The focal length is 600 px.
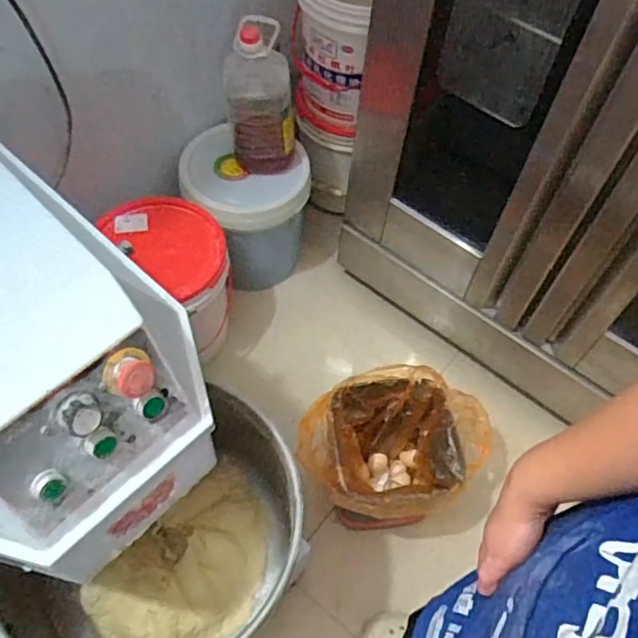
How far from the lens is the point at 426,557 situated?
1286mm

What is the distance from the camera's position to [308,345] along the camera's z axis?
1.600m

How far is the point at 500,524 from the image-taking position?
53.5 centimetres

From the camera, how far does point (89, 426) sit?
0.562 meters

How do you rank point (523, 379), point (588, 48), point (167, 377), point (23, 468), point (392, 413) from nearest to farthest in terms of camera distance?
point (23, 468) < point (167, 377) < point (588, 48) < point (392, 413) < point (523, 379)

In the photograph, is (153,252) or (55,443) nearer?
(55,443)

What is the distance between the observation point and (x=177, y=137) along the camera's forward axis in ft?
4.794

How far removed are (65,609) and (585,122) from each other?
115.1 centimetres

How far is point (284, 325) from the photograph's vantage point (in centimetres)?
159.8

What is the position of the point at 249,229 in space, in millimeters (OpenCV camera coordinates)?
(-165, -212, 1420)

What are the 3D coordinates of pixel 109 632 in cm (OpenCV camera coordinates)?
(-33.4, 50.0, 95.5)

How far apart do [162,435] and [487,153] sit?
84.7cm

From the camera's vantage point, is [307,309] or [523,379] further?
[307,309]

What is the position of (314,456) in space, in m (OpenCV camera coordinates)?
(-0.008, 0.271, 1.181)

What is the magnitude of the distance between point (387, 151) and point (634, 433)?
1071 mm

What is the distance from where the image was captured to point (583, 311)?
3.856 feet

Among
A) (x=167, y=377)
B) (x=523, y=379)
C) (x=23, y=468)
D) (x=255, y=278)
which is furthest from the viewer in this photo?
(x=255, y=278)

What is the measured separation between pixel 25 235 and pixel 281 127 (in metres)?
0.790

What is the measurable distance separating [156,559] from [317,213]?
3.491 feet

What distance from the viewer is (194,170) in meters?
1.390

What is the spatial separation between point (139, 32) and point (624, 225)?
1032mm

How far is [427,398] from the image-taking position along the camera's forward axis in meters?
1.189

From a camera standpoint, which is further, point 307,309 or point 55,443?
point 307,309
